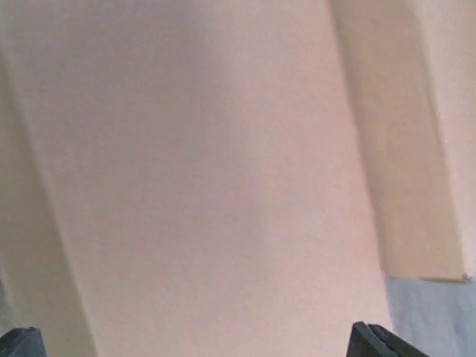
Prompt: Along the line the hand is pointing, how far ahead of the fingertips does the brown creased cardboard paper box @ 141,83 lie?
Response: 9.8 centimeters

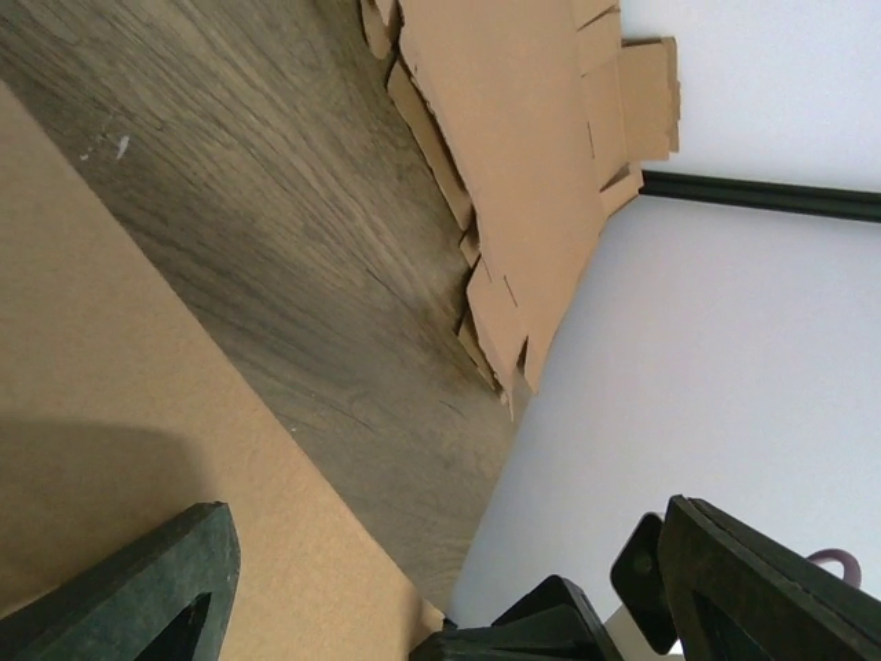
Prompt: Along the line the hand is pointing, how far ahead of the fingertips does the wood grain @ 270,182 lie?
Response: 25.4 centimeters

